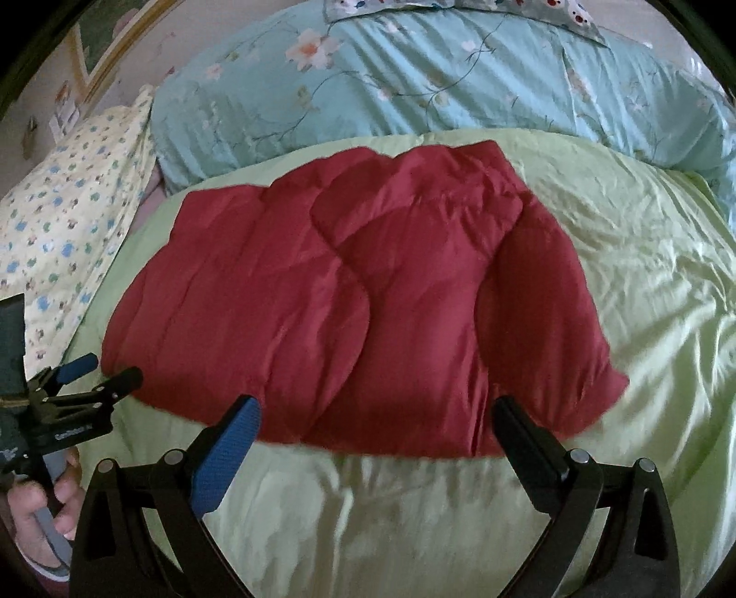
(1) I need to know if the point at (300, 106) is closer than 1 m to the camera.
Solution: Yes
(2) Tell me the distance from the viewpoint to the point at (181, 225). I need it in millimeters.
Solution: 300 mm
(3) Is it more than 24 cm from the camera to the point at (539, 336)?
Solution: No
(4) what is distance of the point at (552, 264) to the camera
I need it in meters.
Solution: 0.149 m
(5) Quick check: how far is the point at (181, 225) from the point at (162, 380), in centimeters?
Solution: 22.5 cm
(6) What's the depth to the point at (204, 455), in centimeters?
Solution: 6.6 cm
